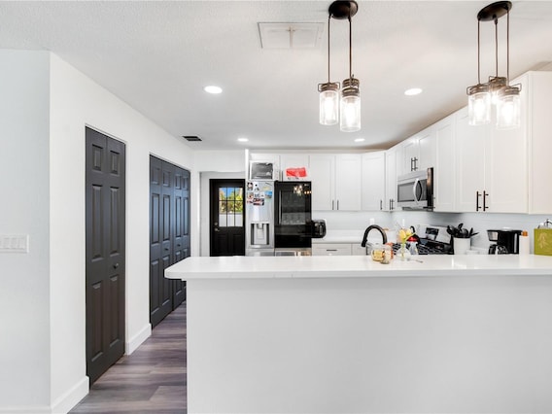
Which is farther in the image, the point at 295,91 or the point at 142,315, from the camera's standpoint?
the point at 142,315

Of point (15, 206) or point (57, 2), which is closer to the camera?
point (57, 2)

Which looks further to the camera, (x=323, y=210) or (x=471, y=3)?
(x=323, y=210)

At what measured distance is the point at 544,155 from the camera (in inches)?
78.6

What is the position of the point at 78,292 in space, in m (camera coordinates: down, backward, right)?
(0.62, -2.31, -1.43)

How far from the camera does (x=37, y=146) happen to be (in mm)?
2044

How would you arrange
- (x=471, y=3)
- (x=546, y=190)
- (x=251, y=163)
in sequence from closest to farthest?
(x=471, y=3) → (x=546, y=190) → (x=251, y=163)

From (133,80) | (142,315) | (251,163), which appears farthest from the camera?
(251,163)

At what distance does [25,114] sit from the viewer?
6.70 feet

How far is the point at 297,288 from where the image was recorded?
5.71 feet

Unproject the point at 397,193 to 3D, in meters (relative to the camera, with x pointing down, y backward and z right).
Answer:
(-0.18, -4.17, 1.66)

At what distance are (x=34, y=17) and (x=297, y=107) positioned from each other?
6.57 ft

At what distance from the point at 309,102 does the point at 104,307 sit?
8.30 ft

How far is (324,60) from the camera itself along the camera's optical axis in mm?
2081

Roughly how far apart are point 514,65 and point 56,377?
374 cm

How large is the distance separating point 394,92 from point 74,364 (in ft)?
10.6

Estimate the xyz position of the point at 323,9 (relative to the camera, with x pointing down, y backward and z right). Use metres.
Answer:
(-1.00, -1.56, 0.24)

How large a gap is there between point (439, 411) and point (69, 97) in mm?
3082

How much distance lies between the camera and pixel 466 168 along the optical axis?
8.84ft

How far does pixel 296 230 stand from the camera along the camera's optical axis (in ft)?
15.5

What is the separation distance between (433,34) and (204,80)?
5.29ft

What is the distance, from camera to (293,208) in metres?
4.73

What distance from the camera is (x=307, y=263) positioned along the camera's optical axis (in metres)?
1.79
